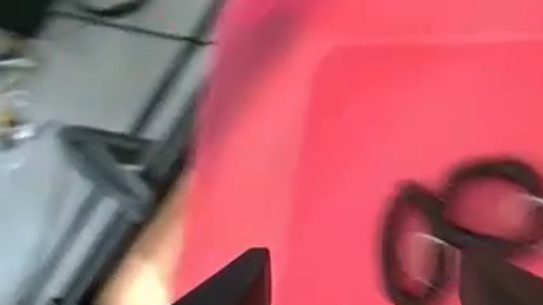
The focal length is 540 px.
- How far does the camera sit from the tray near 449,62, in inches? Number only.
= 10.4
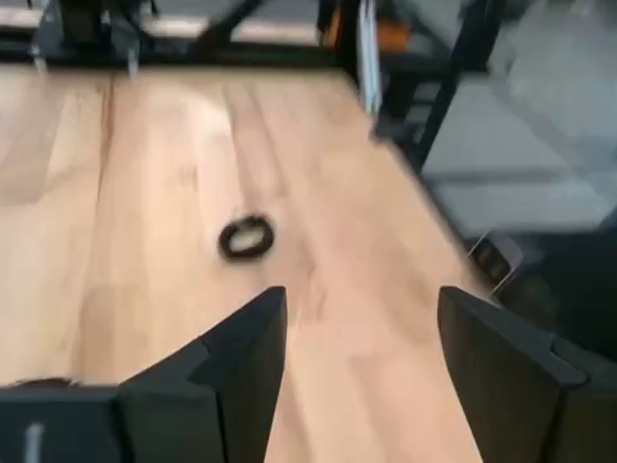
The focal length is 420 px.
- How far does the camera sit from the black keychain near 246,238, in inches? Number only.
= 15.0
